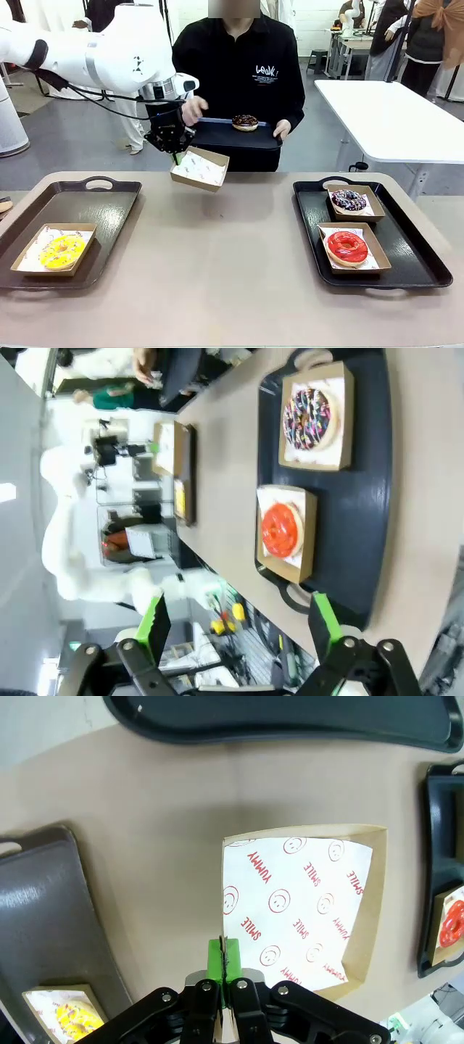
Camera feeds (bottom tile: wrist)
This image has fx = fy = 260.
Operator: distance from camera to the surface at (176, 769) (cm)? No need to be exact. Number only.
Robot: 28
Operator: How far off is the surface at (100, 1016) from the surface at (450, 956) (cm)? No need to be exact. Number only.
Robot: 67
Operator: Can you tell me which is farther away, the surface at (100, 1016) or the surface at (450, 956)?
Robot: surface at (450, 956)
Operator: How far is the surface at (37, 767) away from the surface at (176, 769) (cm)? No need to be exact. Number only.
Robot: 19
Operator: distance camera the surface at (214, 825)
I need it in cm. No need to be exact. Number only.
Robot: 30
